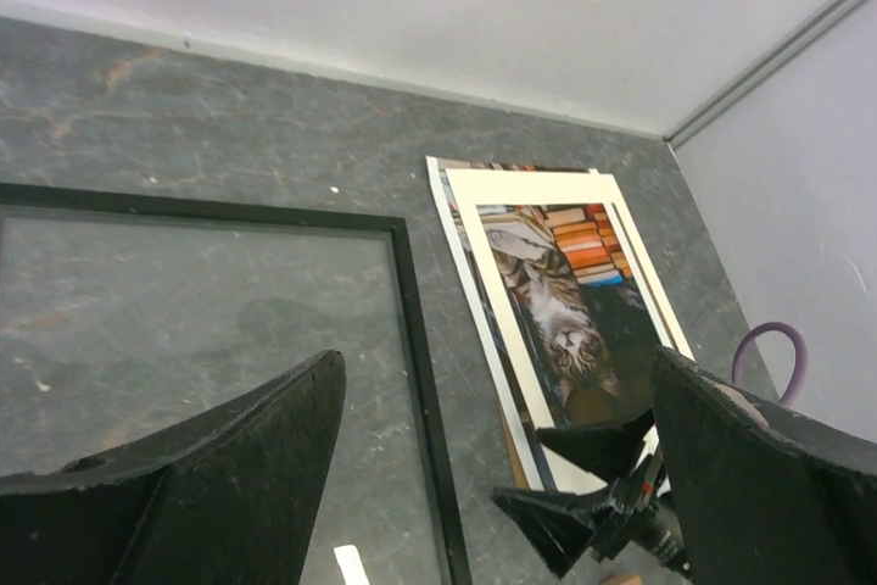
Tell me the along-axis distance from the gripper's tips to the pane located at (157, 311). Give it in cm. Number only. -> 17.1
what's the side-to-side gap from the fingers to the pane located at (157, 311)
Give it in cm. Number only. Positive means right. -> -26.6
